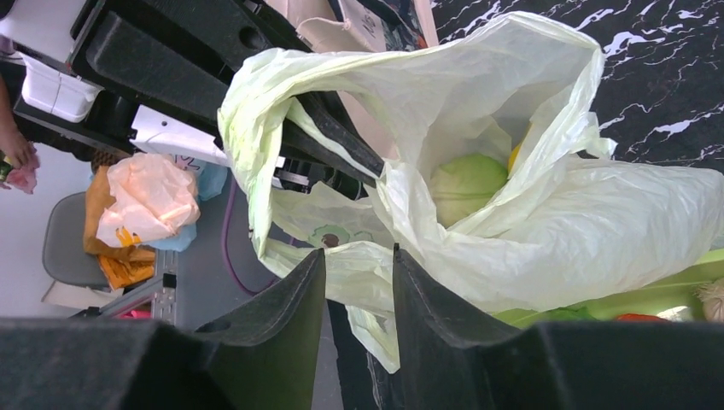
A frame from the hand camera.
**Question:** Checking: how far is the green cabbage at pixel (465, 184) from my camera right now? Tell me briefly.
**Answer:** Roughly 40 centimeters from the viewpoint.

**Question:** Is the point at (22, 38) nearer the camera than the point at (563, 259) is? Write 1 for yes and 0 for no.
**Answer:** 1

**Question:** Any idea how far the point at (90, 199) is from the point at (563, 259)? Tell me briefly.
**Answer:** Around 144 centimeters.

